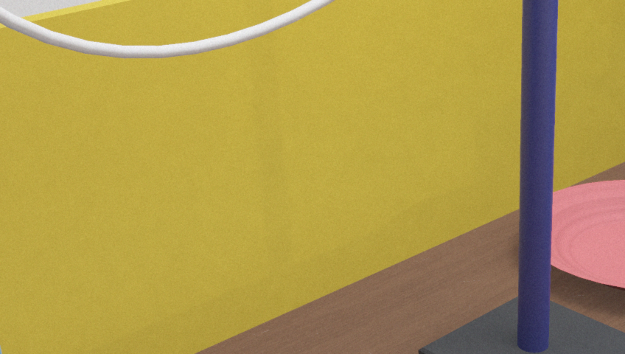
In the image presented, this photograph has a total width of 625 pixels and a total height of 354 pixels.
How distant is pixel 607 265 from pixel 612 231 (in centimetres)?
5.9

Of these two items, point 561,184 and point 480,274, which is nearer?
point 480,274

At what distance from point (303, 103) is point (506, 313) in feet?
1.05

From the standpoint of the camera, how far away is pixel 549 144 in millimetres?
620

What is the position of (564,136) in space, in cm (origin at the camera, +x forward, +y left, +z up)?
(121.8, -29.4, 4.7)

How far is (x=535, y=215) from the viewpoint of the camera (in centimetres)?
63.6

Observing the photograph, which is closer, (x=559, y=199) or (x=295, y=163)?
(x=559, y=199)

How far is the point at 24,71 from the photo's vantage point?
780 mm

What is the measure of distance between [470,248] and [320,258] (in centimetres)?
21.5

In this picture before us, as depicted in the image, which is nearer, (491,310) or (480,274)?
(491,310)

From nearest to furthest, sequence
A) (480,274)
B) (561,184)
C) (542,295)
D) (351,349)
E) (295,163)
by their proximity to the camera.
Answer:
1. (542,295)
2. (351,349)
3. (480,274)
4. (295,163)
5. (561,184)

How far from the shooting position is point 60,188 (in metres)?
0.82

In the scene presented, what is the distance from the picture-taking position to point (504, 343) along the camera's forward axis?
0.69m

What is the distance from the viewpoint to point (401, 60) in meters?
1.02

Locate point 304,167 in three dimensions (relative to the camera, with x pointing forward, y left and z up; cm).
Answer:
(97.9, 0.8, 0.9)

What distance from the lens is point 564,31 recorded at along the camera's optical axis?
45.91 inches

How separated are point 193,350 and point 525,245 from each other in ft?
1.34

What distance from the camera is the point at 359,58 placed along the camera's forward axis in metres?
0.99

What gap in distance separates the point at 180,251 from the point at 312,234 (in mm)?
149

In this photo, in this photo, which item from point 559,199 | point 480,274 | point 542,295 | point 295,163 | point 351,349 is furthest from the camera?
point 295,163

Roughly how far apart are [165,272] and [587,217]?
363mm

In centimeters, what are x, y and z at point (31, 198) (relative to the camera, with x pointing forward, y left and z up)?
(81.1, 21.9, -1.6)

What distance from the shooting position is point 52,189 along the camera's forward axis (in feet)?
2.69
